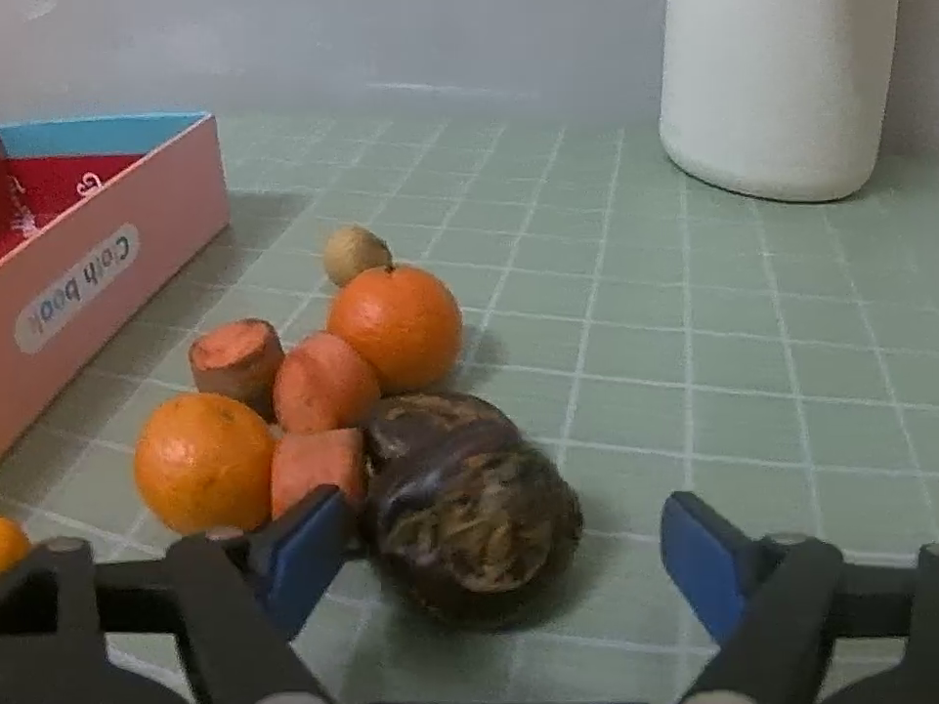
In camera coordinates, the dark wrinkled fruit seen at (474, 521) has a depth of 14.5cm.
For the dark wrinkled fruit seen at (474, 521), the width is 4.3cm.
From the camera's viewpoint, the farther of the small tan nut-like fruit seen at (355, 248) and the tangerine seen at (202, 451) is the small tan nut-like fruit.
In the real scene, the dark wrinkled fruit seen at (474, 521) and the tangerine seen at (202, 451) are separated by 7.1cm, point to point.
